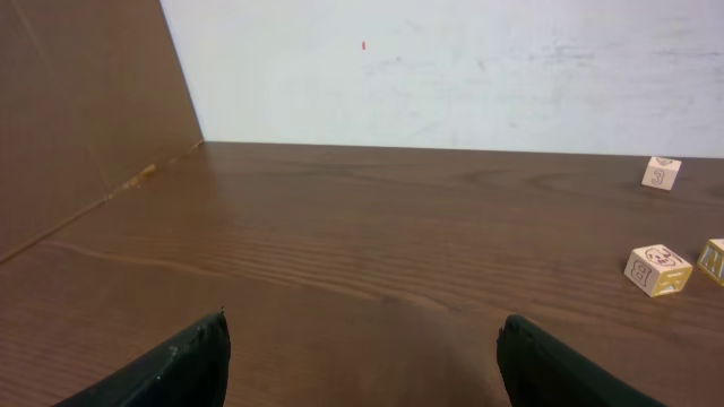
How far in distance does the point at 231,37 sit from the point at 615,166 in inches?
25.03

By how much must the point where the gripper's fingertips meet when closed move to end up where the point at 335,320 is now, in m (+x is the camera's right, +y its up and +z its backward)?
(-0.024, -0.067, -0.223)

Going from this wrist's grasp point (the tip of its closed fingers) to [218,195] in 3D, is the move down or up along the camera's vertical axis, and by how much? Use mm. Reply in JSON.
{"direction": "up", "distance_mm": 48}

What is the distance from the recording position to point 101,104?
0.552m

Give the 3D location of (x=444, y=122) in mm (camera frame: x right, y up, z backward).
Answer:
(128, 131, -589)

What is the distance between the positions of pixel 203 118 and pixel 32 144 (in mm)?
294

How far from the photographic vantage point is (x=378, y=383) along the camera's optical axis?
0.264m

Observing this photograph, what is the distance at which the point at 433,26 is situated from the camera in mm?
524

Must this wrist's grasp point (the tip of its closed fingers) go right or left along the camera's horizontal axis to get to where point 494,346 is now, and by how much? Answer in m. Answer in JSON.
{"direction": "right", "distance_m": 0.101}

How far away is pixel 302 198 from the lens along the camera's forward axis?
0.508m

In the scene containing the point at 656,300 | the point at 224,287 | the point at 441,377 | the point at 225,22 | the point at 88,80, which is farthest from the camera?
the point at 225,22

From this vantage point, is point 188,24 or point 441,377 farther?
point 188,24

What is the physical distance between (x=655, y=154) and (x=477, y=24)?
1.037 feet

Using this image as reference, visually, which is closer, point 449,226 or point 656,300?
point 656,300

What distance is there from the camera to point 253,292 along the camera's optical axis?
1.168 ft

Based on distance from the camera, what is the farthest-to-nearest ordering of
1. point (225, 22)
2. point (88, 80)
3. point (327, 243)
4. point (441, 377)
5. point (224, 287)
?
point (225, 22), point (88, 80), point (327, 243), point (224, 287), point (441, 377)

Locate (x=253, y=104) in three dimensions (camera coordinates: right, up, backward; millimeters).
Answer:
(-204, 185, -678)

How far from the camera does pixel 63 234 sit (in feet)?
1.582

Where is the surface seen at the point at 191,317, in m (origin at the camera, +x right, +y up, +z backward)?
(-0.158, -0.104, -0.335)

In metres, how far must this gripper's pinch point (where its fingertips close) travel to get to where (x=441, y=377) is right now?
0.200

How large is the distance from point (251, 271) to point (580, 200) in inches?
15.41

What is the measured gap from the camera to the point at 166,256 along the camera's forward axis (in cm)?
42.1

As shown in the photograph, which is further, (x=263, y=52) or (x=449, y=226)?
(x=263, y=52)

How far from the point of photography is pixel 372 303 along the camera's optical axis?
33.1 centimetres

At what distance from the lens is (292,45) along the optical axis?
0.599 m

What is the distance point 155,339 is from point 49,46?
0.439m

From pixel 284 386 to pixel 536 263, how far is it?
254 mm
